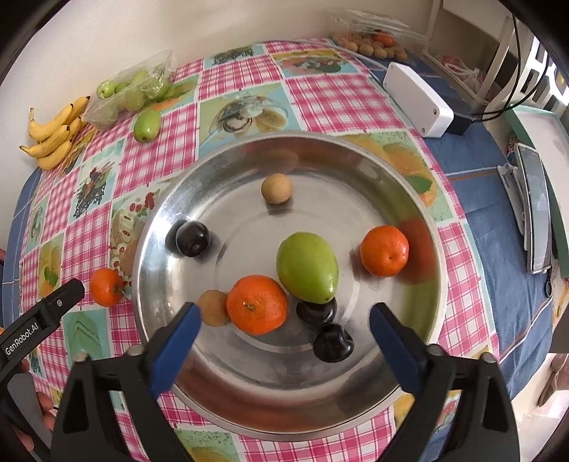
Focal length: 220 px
The metal bowl at pixel column 160, row 220 is at a depth of 16 centimeters.
The surface at column 172, row 342 is at a depth of 8 centimeters.
The surface at column 143, row 209 is at a depth of 20 centimeters.
The surface at column 394, row 171 is at a depth of 15 centimeters.
The surface at column 232, row 59 is at a depth of 28 centimeters.
The surface at column 246, row 261 is at a depth of 17 centimeters.
The photo places the surface at column 136, row 318 at a depth of 13 centimeters.
The distance separating the metal bowl at pixel column 160, row 220 and the surface at column 172, row 342 is roughly 11 centimeters.
